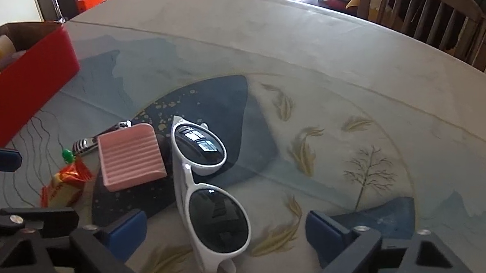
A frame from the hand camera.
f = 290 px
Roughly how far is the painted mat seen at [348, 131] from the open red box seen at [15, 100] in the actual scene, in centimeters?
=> around 31.9 centimetres
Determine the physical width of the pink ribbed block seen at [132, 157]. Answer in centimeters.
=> around 4.3 centimetres
